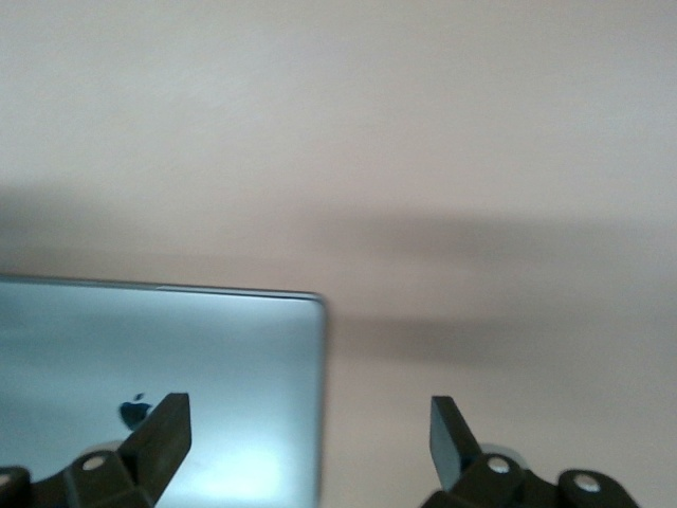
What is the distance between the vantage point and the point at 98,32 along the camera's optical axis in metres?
0.277

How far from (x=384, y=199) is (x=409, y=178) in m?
0.023

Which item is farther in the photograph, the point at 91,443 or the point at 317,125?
the point at 91,443

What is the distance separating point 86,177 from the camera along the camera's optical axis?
0.300m

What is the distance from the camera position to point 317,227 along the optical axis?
0.300 meters

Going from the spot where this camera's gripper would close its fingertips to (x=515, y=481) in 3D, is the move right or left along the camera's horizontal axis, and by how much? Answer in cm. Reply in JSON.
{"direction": "right", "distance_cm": 5.3}

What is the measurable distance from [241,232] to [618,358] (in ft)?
0.996

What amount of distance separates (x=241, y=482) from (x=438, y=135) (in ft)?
1.054

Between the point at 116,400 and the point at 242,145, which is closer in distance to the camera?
the point at 242,145

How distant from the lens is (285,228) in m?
0.302

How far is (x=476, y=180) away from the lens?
287 millimetres

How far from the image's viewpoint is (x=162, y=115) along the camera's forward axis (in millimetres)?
288

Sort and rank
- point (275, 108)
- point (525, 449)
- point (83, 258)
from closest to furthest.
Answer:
point (275, 108)
point (83, 258)
point (525, 449)

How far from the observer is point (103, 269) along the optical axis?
0.316m

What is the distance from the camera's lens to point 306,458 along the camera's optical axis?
13.32 inches

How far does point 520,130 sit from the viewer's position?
10.96 inches

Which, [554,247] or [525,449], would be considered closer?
[554,247]

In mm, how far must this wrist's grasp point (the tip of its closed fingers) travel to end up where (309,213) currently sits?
163

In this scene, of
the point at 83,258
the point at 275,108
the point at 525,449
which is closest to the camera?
the point at 275,108

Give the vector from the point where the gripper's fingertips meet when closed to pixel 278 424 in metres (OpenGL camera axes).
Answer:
(-0.040, -0.078, -0.168)

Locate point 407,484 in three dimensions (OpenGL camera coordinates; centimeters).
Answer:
(5.7, -19.6, -34.8)

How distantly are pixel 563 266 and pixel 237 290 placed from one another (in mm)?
243

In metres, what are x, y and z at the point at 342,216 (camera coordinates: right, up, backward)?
(0.001, 0.028, -0.298)

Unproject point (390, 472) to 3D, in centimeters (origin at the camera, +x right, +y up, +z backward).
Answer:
(4.2, -18.5, -34.6)

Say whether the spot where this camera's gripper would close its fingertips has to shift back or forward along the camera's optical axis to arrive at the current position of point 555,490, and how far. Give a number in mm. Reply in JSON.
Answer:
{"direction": "back", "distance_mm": 64}

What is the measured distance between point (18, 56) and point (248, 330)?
25.1 centimetres

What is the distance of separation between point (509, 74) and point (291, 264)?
0.654 feet
